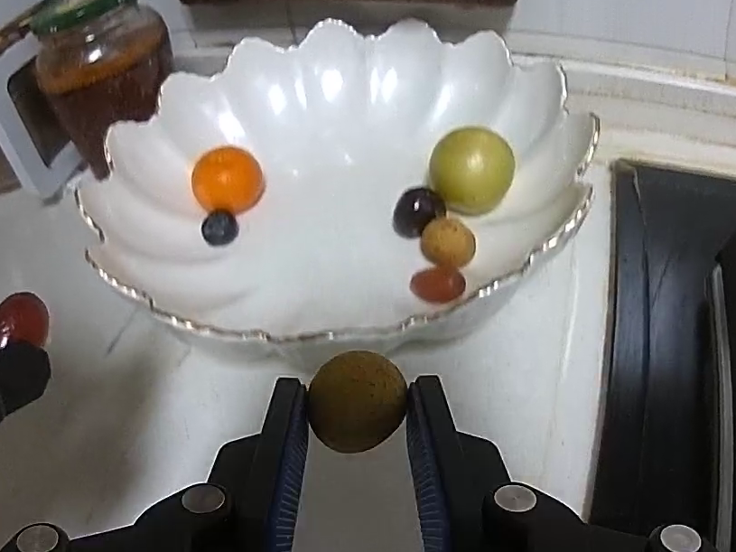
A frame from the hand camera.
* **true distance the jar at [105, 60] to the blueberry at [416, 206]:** 22.3 centimeters
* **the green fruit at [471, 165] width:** 4.5 centimeters
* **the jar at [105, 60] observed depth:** 32.6 centimeters
